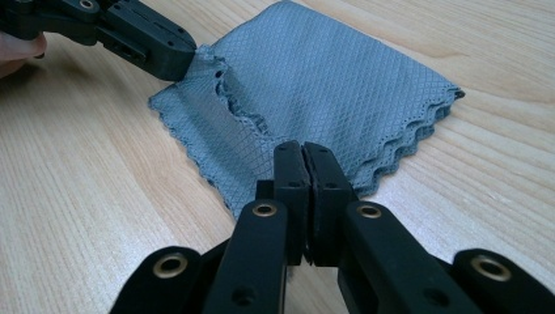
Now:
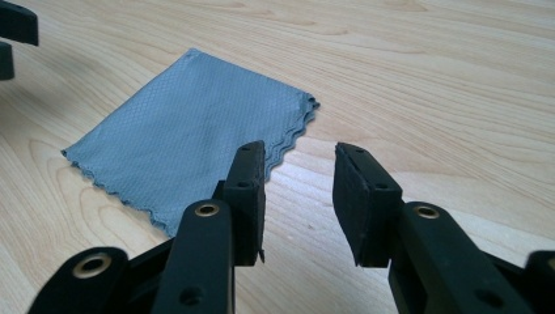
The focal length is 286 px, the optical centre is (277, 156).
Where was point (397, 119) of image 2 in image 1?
out of view
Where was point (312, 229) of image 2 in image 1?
[493, 199]
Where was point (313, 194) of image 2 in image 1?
[490, 157]
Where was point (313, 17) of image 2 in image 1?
out of view
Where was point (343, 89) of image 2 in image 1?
[520, 40]
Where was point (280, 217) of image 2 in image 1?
[448, 177]
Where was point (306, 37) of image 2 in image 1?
out of view
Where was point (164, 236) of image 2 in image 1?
hidden
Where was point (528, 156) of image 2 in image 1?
out of view
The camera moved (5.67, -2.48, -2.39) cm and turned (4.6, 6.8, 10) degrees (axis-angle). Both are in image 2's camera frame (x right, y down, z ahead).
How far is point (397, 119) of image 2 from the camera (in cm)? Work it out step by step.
Match in image 1: out of view, so can't triangulate
Depth: about 18.1 cm
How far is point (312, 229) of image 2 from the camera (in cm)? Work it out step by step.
Match in image 1: (493, 199)
Lens distortion: small
Corrected for the turn = (493, 199) rotated by (-4.6, -6.8, -10) degrees = (451, 185)
Shift in x = 451 - 312 = 139 px
Pixels from centre = 451 - 277 = 174 px
Depth = (focal length * move right - pixels from centre * move ahead) / shift = (286 * 5.67 - 174 * (-2.39)) / 139 = (1621.62 - (-415.86)) / 139 = 2037.48 / 139 = 14.7 cm
